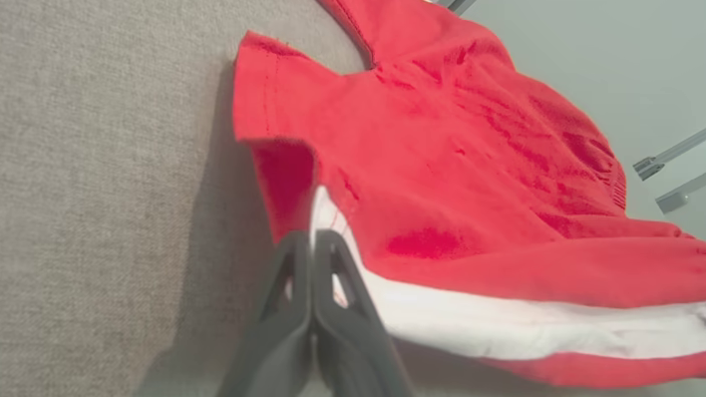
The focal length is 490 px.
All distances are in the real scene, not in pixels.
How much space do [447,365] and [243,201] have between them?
4.53 inches

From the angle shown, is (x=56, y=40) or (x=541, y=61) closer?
(x=56, y=40)

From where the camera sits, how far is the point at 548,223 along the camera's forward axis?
0.932ft

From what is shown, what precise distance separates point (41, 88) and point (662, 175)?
150.4 cm

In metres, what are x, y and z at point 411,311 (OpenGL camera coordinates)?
(0.018, -0.036, -0.159)

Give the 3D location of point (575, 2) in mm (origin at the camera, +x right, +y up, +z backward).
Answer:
(395, 349, -884)

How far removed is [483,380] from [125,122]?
188 millimetres

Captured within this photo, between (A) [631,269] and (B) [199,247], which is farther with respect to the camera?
(A) [631,269]

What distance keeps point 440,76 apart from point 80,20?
0.673 ft

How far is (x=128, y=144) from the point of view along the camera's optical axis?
15.7 cm

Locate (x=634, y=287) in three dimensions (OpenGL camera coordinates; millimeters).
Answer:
(133, -42, -243)

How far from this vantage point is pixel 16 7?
0.151 meters

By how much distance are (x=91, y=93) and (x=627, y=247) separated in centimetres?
25.3

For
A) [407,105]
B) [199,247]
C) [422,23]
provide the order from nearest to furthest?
[199,247]
[407,105]
[422,23]

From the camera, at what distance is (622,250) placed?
25.4 centimetres

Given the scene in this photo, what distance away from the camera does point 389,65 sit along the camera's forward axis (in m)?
0.279

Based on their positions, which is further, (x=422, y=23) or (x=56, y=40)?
(x=422, y=23)

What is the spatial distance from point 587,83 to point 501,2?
1.094 feet

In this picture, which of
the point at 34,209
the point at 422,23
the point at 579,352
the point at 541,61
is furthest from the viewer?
the point at 541,61

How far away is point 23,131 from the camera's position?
0.136 metres

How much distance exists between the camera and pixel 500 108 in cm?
32.2

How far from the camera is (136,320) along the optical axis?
13.6 centimetres

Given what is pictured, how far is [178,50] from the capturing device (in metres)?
0.190
